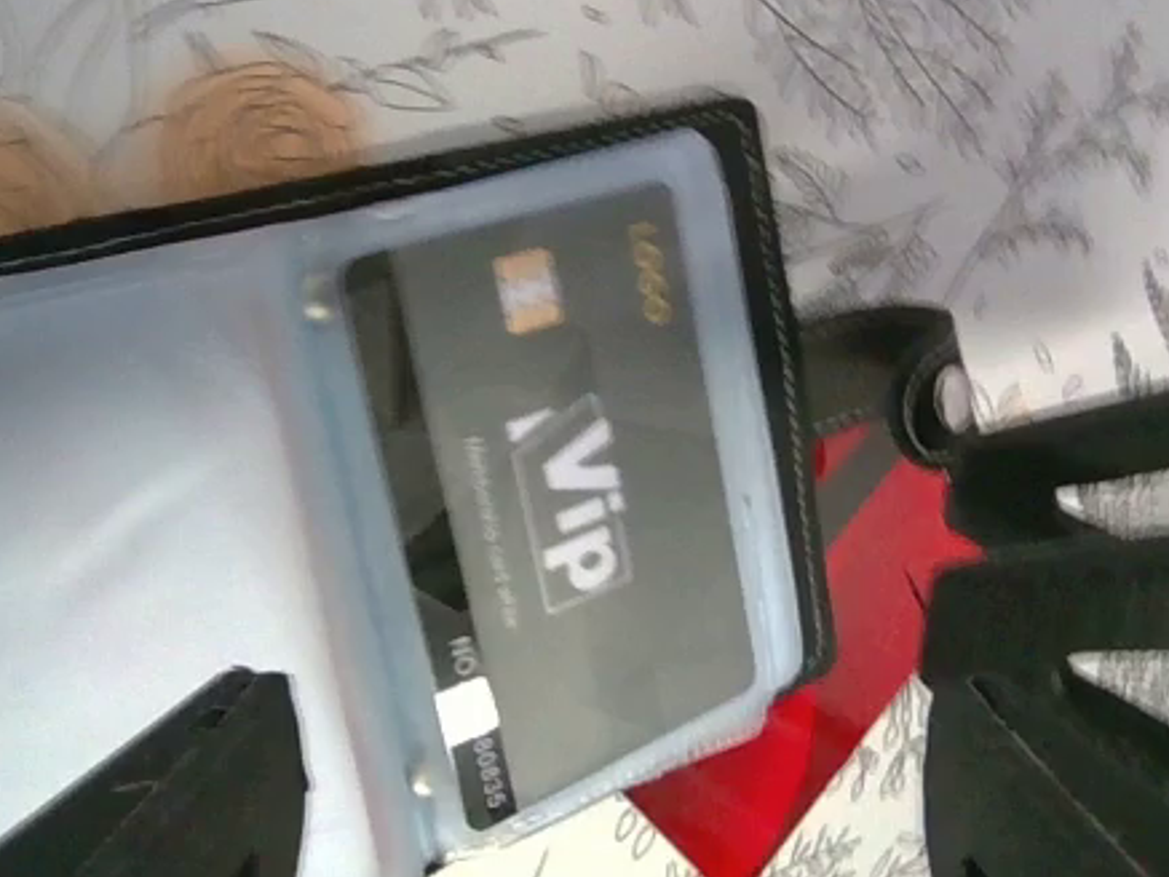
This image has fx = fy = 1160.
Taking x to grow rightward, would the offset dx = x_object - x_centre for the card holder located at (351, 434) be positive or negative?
Negative
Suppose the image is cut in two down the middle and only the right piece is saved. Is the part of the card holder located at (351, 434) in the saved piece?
No
